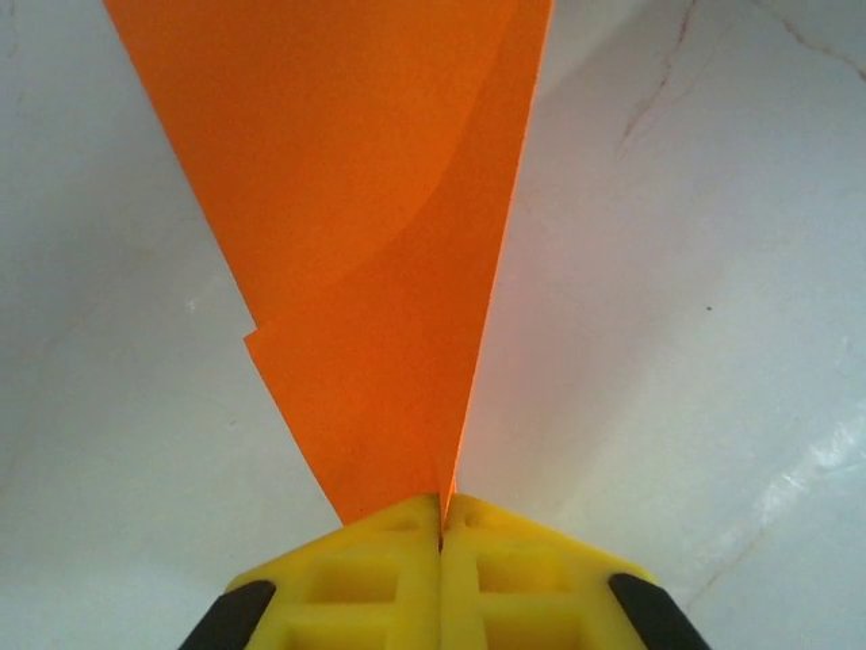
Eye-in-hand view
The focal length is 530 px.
Looking at the gripper, is the partly folded orange paper sheet at [379, 272] off to its left or its right? Answer in JSON. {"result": "left"}
Check the wrist cam and decide if the hand goes up or down to aim at the partly folded orange paper sheet at [379, 272]. Answer in JSON. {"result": "up"}
How much more must the gripper move forward for its fingers to be level with the partly folded orange paper sheet at [379, 272]? Report lengths in cm. Answer in JSON. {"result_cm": 3.4}
